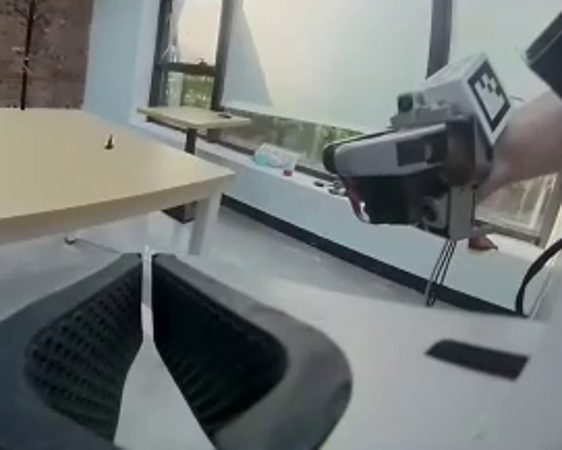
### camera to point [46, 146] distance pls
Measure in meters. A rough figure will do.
~0.64 m

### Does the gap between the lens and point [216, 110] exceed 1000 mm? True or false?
true

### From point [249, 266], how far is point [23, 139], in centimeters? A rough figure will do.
~132 cm

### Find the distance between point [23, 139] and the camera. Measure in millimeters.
~629 mm

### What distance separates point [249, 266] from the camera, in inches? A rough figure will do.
~70 in

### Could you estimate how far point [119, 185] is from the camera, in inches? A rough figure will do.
~22 in

